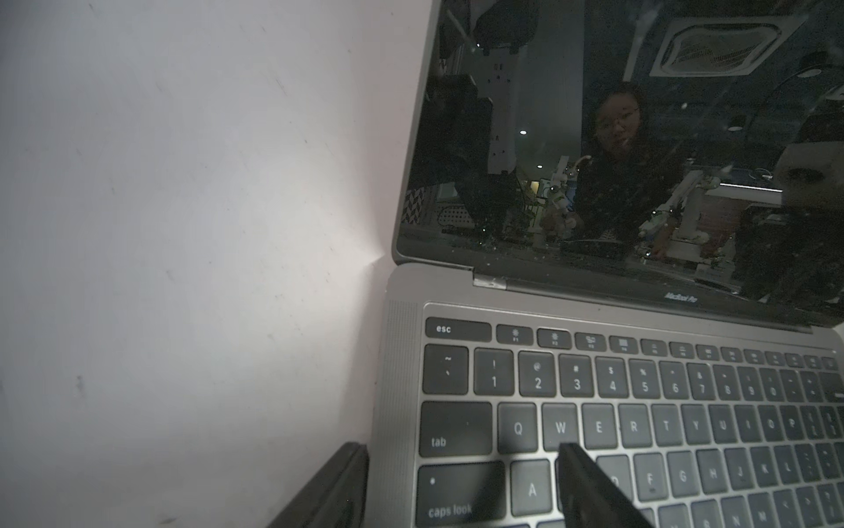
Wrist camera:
(1) The gripper needs to line up with the laptop; what side-to-side move does that take?
Solution: Right by 84 mm
(2) How far do you have to raise or lower the gripper, in its own frame, to point straight at the laptop?
Solution: Up by 12 mm
(3) Estimate how much forward motion is left before the fingertips draw even with the laptop.
Solution: 56 mm
